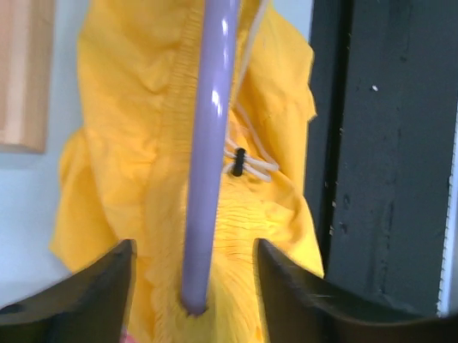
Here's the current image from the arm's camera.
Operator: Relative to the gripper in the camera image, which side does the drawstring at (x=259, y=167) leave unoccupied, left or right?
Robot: Left.
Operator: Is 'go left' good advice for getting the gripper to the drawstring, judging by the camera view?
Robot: No.
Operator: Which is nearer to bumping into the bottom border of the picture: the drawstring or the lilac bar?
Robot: The drawstring.
